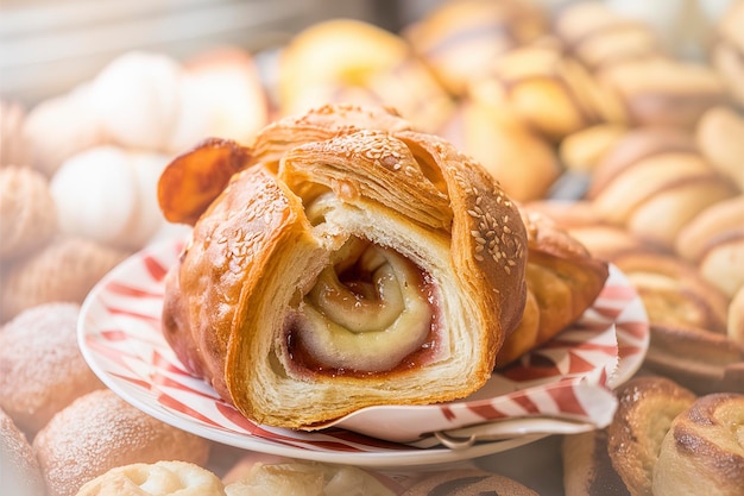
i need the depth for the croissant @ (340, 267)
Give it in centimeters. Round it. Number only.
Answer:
37
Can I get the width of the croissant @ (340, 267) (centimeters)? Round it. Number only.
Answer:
9
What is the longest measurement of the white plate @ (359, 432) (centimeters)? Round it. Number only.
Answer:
16
